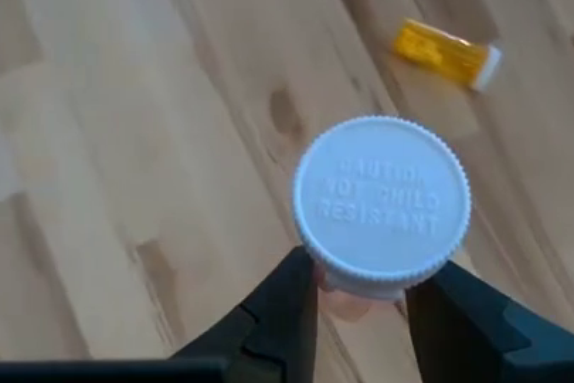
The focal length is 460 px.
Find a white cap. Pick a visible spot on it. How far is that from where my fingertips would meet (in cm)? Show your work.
Where the fingertips would meet: pixel (364, 262), depth ≈ 10.9 cm
White cap: pixel (383, 204), depth ≈ 6.9 cm
Ahead = object depth - fingertip depth = 6.9 - 10.9 = -4.0 cm
Right of the fingertips ≈ -0.1 cm
Down from the fingertips ≈ -1.5 cm
Straight-line distance = √(ahead² + right² + down²) = √((-4.0)² + (-0.1)² + (-1.5)²) = 4.3 cm
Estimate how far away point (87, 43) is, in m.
0.277
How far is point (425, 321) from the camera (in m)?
0.087
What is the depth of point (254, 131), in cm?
28.0
